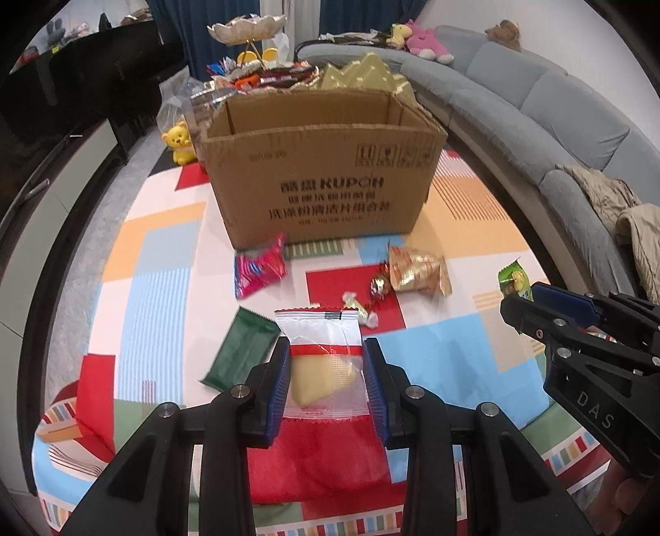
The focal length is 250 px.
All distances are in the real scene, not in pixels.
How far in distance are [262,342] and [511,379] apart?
284mm

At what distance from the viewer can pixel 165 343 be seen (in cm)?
23.6

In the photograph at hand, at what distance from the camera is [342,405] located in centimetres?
10.9

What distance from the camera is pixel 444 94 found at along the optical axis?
1001 mm

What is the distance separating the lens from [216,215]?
0.337m

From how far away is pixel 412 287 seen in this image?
0.833ft

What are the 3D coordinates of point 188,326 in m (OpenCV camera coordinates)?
(-0.154, 0.051, 0.249)

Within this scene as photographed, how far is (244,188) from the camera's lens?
0.722 feet

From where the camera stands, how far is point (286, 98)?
264 millimetres

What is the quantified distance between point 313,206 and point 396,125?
17.7cm

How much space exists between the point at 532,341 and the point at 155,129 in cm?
246.5

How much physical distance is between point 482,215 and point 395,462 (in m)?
0.387

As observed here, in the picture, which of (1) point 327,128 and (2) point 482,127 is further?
(2) point 482,127

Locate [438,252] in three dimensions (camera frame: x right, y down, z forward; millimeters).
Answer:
(147, -36, 313)

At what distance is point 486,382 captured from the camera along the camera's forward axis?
0.223 metres

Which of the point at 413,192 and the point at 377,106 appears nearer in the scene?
the point at 413,192

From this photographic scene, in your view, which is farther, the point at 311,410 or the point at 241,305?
the point at 241,305
